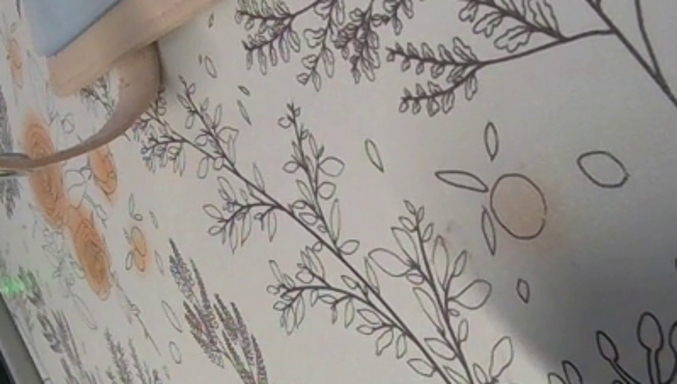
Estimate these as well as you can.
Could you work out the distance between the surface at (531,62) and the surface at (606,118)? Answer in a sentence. It's about 1.2 cm.
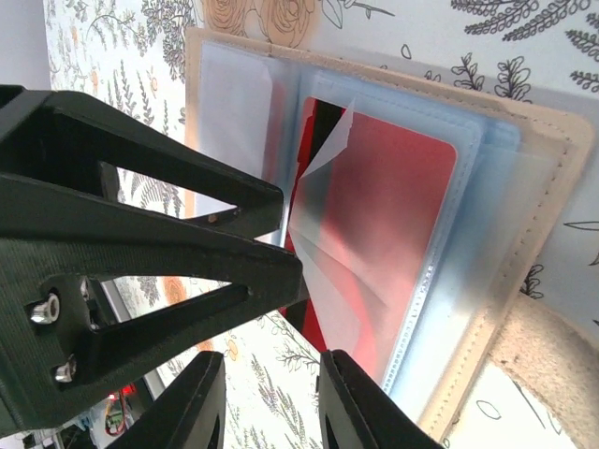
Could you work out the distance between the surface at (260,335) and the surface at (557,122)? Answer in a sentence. It's about 15.3 cm.
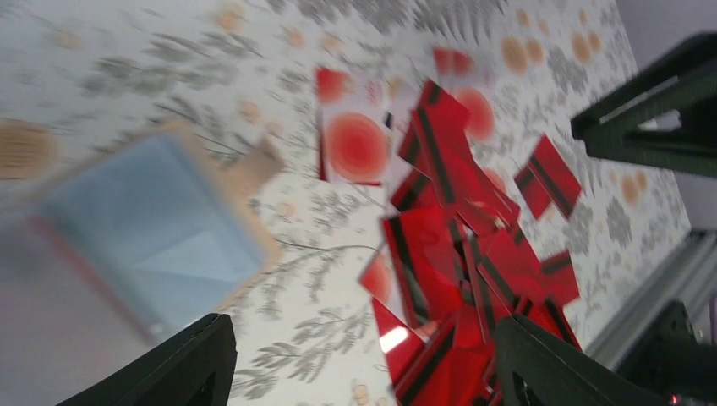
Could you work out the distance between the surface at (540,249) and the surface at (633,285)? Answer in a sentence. It's about 18.6 cm.
